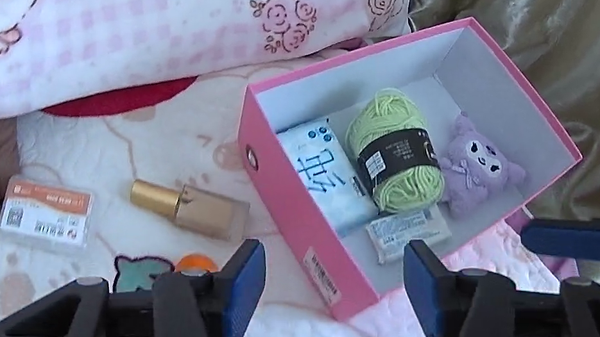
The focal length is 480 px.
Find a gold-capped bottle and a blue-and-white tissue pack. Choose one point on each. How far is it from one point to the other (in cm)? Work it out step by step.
Gold-capped bottle: at (190, 209), depth ~ 41.8 cm
Blue-and-white tissue pack: at (325, 173), depth ~ 47.6 cm
Difference across the image ~ 12.5 cm
Depth difference = 47.6 - 41.8 = 5.8 cm
Total distance = sqrt(difference across the image**2 + depth difference**2) = sqrt(12.5**2 + 5.8**2) = 13.8 cm
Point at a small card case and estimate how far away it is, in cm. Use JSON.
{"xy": [46, 215], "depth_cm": 36.3}
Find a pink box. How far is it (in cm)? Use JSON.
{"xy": [306, 221], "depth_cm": 38.6}
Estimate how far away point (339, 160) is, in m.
0.484
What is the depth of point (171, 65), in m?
0.469
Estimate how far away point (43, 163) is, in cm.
41.3
